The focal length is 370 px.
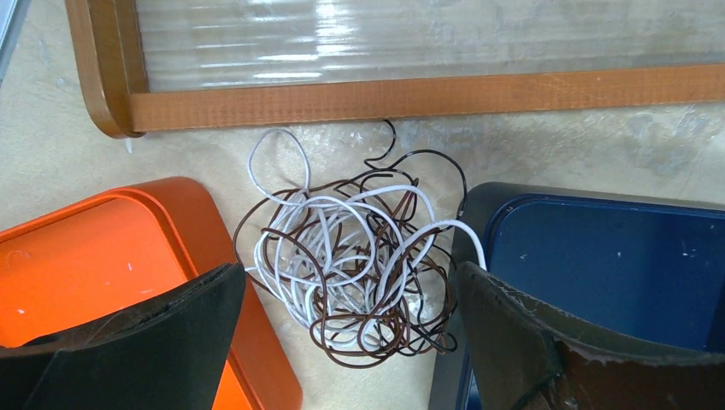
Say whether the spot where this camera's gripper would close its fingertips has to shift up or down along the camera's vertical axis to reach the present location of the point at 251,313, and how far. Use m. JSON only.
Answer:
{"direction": "down", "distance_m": 0.039}

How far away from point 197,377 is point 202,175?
0.147 meters

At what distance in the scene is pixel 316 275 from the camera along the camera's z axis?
0.192 metres

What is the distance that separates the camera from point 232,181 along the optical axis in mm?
226

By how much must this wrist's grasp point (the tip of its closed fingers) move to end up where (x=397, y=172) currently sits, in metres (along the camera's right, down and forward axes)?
(0.026, -0.047, 0.078)

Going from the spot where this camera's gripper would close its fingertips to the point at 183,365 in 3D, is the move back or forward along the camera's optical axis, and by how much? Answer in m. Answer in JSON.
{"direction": "back", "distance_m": 0.050}

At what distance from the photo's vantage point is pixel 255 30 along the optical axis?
0.208m

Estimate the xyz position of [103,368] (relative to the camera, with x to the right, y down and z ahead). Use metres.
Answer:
(-0.050, 0.030, 0.068)

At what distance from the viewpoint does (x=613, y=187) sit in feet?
0.759

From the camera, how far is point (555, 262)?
238 millimetres

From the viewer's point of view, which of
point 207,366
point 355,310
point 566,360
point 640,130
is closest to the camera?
point 566,360

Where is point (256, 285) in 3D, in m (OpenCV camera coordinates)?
(-0.073, 0.050, 0.238)

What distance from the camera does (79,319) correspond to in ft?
0.788

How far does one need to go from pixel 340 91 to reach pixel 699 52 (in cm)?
21.4

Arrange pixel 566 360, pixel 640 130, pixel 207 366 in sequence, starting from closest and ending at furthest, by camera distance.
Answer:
pixel 566 360 < pixel 207 366 < pixel 640 130

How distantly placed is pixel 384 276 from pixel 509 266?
0.340 ft

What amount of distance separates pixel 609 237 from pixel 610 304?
4.8 cm

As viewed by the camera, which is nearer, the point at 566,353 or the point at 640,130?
the point at 566,353

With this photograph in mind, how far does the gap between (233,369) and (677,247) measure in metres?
0.281

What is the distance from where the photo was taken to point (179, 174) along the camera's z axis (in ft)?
0.737

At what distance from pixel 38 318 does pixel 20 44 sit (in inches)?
6.69

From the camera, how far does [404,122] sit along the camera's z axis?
8.72 inches

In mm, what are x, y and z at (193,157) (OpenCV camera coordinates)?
(-106, -31, 223)

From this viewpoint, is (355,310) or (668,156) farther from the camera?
(668,156)

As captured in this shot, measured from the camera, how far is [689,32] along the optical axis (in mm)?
213

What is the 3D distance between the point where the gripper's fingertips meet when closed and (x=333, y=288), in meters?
0.049

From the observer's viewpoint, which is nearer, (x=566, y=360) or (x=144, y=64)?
(x=566, y=360)
